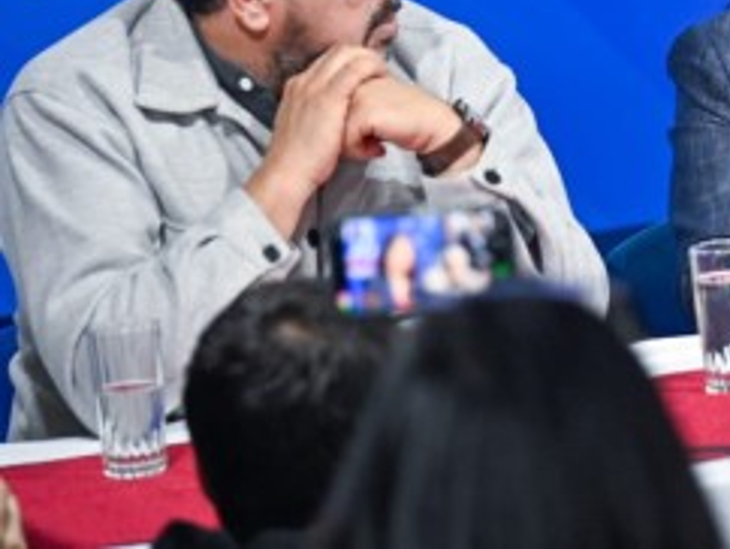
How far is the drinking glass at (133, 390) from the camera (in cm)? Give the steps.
Edge pixels: (125, 320), (134, 480)
Real size ≈ 16.5 cm
Apparent size = sqrt((134 - 125)^2 + (480 - 320)^2) = 160 px
Focal length ≈ 4810 px
Distance = focal length * real size / apparent size = 4810 * 16.5 / 160 = 496.0 cm
